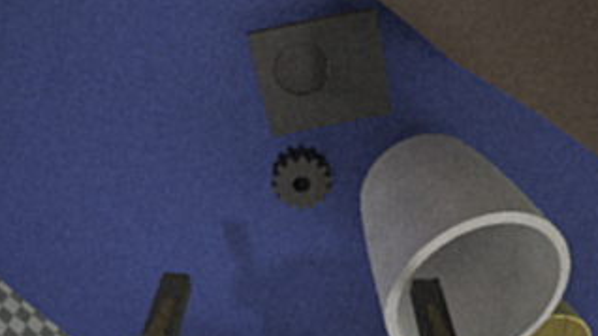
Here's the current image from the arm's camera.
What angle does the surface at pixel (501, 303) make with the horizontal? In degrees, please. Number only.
89
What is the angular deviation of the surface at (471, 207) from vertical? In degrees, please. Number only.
0
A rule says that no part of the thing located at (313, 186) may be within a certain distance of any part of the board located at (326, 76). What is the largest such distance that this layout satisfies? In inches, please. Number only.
0.4
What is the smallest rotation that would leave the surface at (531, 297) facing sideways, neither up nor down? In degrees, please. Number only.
0
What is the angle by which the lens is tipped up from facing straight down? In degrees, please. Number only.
24
